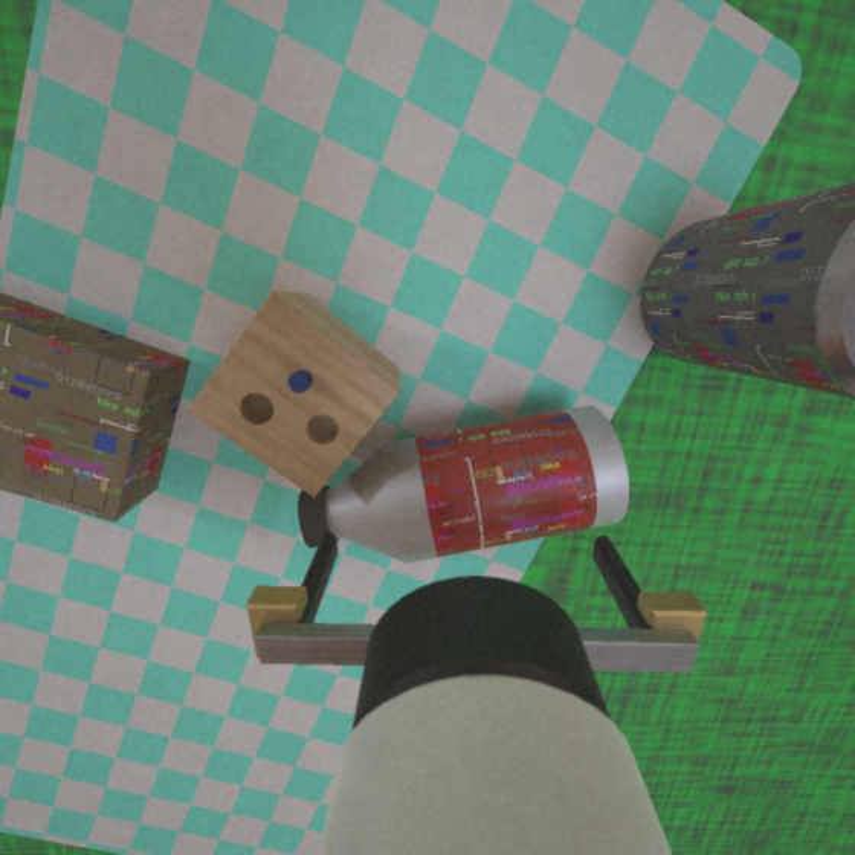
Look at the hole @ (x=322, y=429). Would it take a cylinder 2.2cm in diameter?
No.
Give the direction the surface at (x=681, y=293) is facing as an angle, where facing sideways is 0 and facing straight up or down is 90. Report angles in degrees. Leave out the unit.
0
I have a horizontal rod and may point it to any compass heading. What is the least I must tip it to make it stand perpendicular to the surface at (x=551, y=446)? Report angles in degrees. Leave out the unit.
42
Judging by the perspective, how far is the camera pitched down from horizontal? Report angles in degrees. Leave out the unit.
73
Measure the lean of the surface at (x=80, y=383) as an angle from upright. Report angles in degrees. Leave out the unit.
90
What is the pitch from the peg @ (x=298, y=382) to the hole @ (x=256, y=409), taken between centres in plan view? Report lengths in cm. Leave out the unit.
2.2
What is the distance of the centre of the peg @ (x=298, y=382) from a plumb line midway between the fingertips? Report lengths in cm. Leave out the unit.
9.1
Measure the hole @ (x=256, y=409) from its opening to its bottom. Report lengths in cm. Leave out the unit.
1.2
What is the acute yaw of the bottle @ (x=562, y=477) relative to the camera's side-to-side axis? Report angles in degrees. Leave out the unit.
10
